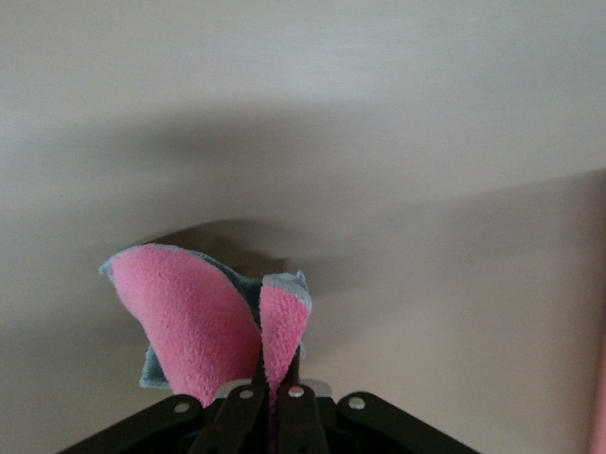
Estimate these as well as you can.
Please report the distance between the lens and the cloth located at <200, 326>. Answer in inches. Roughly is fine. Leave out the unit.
6
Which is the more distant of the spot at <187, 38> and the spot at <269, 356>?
spot at <187, 38>
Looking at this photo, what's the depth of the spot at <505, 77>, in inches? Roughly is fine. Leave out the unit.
9
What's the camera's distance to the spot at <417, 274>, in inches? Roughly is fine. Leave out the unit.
10
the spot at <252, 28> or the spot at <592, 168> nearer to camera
spot at <252, 28>
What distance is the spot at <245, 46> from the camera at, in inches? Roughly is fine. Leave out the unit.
8
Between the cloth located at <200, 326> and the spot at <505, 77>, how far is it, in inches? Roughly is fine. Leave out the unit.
9
